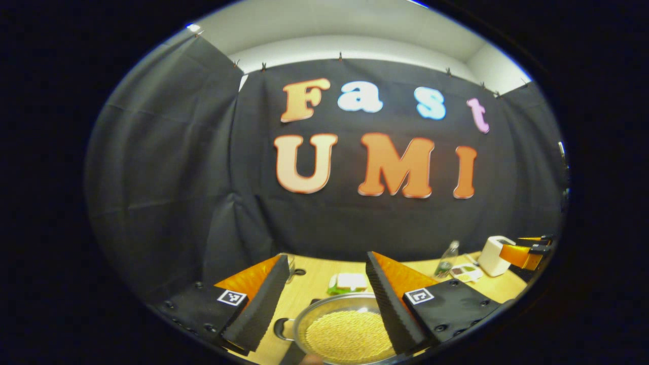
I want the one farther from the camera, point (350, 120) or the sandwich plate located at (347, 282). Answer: point (350, 120)
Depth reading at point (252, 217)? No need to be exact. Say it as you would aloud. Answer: thirty-three inches
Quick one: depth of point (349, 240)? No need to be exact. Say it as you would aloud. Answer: twenty-nine inches
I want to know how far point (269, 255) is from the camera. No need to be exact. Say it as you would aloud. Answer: thirty-four inches
